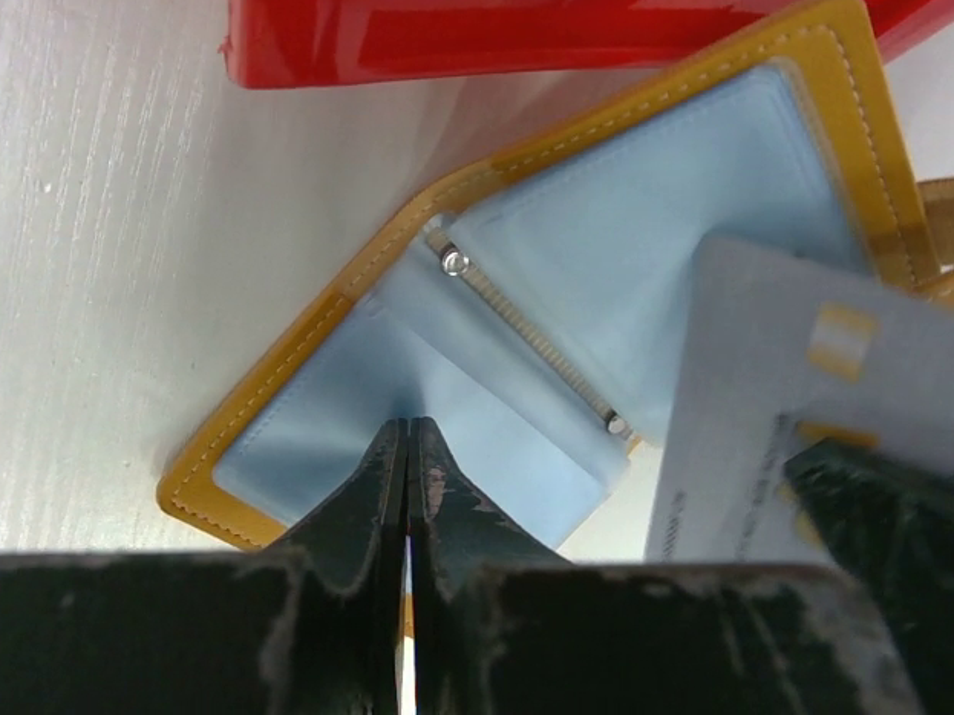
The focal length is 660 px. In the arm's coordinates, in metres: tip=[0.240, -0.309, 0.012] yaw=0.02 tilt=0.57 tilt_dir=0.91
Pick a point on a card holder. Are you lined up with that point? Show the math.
Card holder: at (498, 320)
Where the gripper would land: (397, 418)
Gap right in the image ≈ 0.021 m
Gap up in the image ≈ 0.026 m
Image right, in the arm's axes = (cos(yaw), sin(yaw)) = (cos(0.02), sin(0.02)) = (1.000, 0.020)
Image up, in the arm's axes = (-sin(yaw), cos(yaw)) = (-0.020, 1.000)
Move = gap right · image right + gap up · image up = 0.021 · (1.000, 0.020) + 0.026 · (-0.020, 1.000) = (0.020, 0.026) m
New position = tip + move = (0.240, -0.309) + (0.020, 0.026) = (0.260, -0.283) m
Length of the move = √(0.020² + 0.026²) = 0.033 m
Lined up (within 0.02 m)? 0.033 ≥ 0.02, so no
